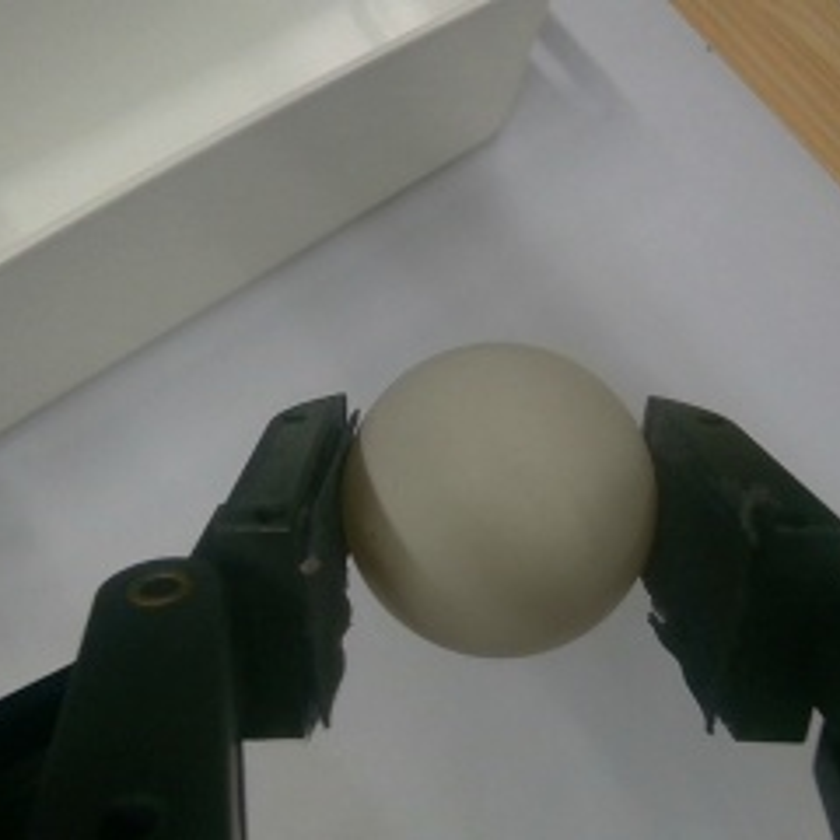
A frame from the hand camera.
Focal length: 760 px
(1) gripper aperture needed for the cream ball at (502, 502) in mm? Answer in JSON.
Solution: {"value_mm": 37}
